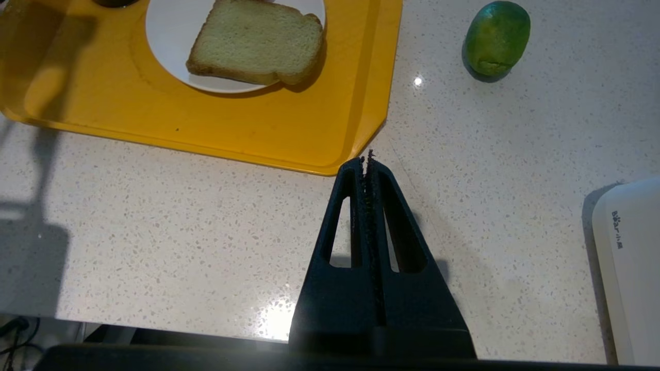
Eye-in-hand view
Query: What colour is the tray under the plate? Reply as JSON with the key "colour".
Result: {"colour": "yellow"}
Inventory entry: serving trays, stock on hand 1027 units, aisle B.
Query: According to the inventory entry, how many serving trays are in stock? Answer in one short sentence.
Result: There are 1027 units in stock.
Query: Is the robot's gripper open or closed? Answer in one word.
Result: Closed
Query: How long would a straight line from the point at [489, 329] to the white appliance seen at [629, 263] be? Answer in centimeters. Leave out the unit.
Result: 12.9
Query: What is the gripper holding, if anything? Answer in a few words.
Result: Nothing, it is empty.
